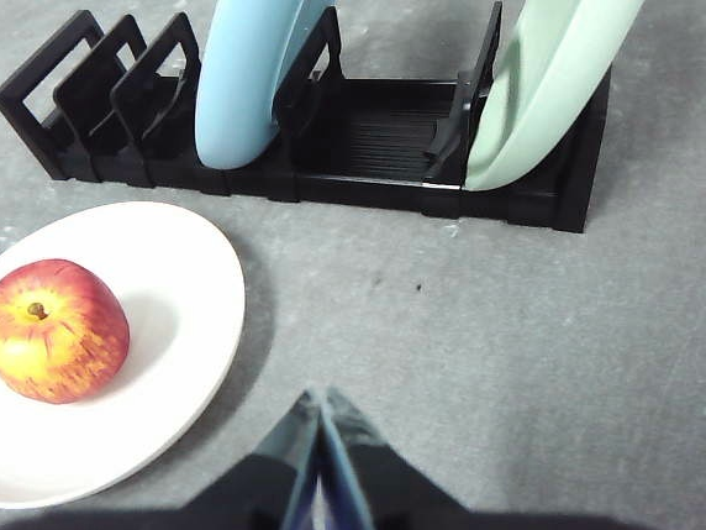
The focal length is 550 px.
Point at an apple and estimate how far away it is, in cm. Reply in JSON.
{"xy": [52, 330], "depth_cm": 26.9}
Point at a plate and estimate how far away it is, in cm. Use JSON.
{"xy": [169, 278], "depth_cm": 35.5}
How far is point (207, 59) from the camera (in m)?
0.262
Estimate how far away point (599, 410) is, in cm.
25.5
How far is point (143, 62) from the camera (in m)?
0.389
